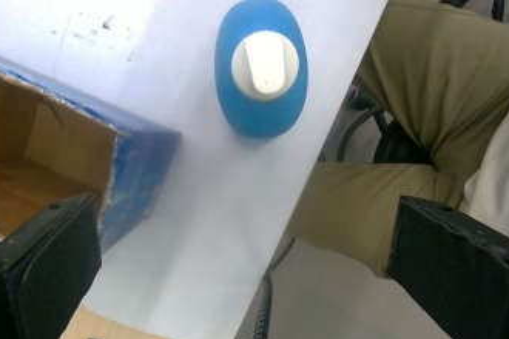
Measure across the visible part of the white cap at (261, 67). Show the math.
Physical size ≈ 3.3 cm
Edges: (241, 88), (289, 40)
Size in pixels = √((289 − 241)² + (88 − 40)²) = 68 px
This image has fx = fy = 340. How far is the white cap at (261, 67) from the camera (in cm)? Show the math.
Distance from the camera = focal length × physical size / size in pixels = 340 × 3.3 / 68 = 16.5 cm
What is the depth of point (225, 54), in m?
0.18
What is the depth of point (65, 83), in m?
0.36
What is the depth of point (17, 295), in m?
0.06
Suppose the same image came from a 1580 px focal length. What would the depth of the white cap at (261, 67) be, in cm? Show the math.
Distance from the camera = focal length × physical size / size in pixels = 1580 × 3.3 / 68 = 76.7 cm
